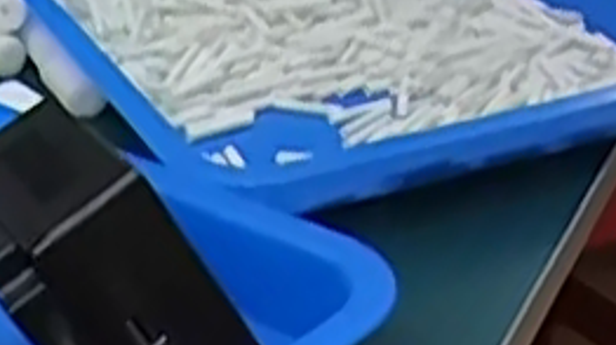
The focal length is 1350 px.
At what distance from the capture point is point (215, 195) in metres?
0.45

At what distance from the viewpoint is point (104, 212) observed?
338 mm

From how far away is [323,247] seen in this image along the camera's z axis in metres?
0.43

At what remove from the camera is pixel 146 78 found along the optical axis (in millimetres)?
587

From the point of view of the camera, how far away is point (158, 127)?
50.9 cm

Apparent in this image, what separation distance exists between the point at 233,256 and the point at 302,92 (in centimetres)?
16.2

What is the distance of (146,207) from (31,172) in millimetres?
39

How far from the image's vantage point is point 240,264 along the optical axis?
1.448 feet

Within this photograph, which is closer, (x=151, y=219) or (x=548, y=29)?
(x=151, y=219)

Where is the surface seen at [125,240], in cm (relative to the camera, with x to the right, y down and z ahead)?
(-4.7, 1.7, 34.4)

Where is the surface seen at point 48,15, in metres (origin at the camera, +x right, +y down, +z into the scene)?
(-0.120, -0.073, 0.623)

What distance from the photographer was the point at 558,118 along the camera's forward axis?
0.52 m

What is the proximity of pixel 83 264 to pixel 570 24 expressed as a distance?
35.5cm

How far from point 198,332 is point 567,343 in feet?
4.12

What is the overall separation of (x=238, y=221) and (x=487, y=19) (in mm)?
238

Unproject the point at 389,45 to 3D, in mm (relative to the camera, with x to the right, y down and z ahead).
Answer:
(37, -58, 616)

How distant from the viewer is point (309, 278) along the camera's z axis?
1.392 ft

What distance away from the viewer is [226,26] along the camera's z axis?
2.104 feet

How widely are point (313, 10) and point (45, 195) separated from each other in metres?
0.32
